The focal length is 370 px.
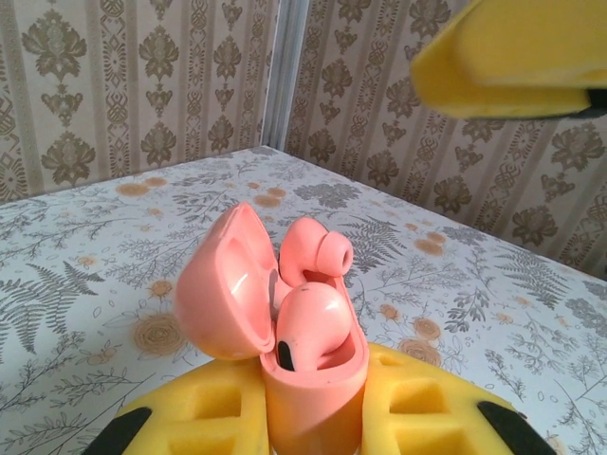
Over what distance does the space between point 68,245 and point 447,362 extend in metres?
0.377

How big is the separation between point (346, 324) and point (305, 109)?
0.754 meters

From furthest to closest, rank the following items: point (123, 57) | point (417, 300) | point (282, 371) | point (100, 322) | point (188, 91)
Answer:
point (188, 91), point (123, 57), point (417, 300), point (100, 322), point (282, 371)

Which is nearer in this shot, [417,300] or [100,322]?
[100,322]

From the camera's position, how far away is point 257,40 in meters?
0.691

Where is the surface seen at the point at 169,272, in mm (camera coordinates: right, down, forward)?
(-134, 43, 359)

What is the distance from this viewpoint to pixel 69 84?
0.451 m

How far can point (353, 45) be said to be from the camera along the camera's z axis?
26.82 inches

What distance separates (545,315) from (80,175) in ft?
2.034

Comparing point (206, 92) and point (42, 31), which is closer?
point (42, 31)

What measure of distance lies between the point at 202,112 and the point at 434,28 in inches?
16.33

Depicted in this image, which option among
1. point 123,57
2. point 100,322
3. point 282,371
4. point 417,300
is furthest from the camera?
point 123,57

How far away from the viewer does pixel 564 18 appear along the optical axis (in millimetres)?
74

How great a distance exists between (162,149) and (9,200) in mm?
226

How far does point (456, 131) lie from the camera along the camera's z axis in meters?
0.630

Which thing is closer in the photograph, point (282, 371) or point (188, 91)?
point (282, 371)

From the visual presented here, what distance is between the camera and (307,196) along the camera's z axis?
586mm

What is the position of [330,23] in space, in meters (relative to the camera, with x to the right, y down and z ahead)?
(0.045, -0.386, 0.692)

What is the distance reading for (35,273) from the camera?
1.057 ft

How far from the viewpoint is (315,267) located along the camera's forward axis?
3.97 inches

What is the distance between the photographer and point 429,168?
2.216 ft

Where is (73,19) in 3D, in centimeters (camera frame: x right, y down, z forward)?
(-27.2, -24.3, 42.6)

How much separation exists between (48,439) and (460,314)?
36.2 cm
